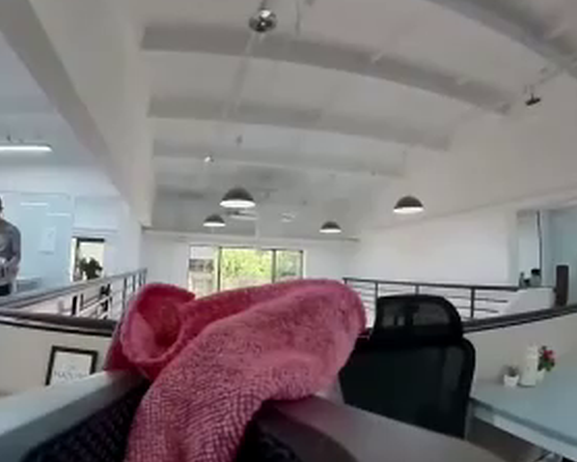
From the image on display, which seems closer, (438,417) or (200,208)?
(438,417)

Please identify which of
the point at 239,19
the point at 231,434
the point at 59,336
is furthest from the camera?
the point at 239,19

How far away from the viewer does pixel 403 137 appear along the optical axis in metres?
5.746

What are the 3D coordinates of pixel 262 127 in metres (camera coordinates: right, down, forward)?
(-0.374, -1.721, 5.121)

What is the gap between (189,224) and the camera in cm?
602.2

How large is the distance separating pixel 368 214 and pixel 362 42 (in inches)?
168.85

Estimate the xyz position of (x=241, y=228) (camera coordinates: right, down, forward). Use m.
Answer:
(-0.935, -0.043, 6.414)

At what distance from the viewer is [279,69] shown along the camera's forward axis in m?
3.832

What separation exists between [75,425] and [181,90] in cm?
475.3

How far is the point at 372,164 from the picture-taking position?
6761mm

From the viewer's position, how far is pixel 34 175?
168.12 inches

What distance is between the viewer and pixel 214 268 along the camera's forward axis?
6134mm

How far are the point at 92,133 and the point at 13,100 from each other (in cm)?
326.4

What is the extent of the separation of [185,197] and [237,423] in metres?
6.282

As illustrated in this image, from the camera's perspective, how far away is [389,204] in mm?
6920

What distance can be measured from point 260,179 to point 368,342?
18.643ft

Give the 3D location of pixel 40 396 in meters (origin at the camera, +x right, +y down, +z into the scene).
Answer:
(-0.059, 0.044, 0.057)

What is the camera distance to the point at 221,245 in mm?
6228

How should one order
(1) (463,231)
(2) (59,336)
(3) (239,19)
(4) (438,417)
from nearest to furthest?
(2) (59,336), (4) (438,417), (3) (239,19), (1) (463,231)

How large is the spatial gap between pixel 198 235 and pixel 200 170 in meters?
1.303

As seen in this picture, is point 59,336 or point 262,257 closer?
point 59,336

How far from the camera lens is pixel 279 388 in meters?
0.084

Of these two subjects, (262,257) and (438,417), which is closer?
(438,417)
